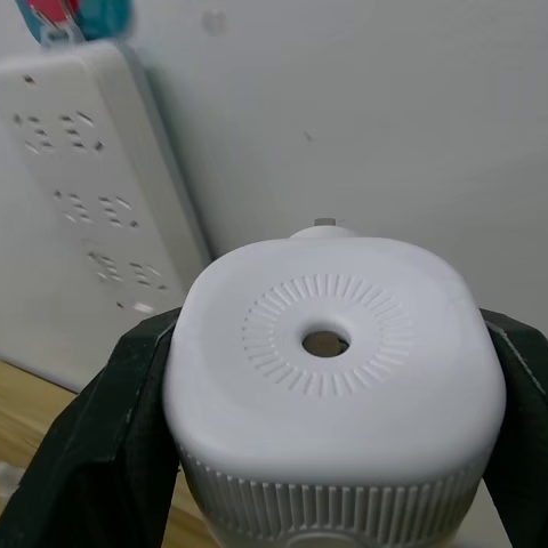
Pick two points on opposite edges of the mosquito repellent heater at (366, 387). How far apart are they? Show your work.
Real size ≈ 5.3 cm
Edge pixels: (164, 387), (504, 387)
Size in the image = 504 - 164 = 340 px
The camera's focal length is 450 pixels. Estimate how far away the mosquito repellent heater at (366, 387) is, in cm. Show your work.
Distance from the camera = focal length × real size / size in the image = 450 × 5.3 / 340 = 7.0 cm
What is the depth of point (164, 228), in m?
0.234
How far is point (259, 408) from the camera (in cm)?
6.6
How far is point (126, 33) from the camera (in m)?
0.202
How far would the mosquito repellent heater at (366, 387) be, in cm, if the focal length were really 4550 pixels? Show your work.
Distance from the camera = focal length × real size / size in the image = 4550 × 5.3 / 340 = 70.9 cm
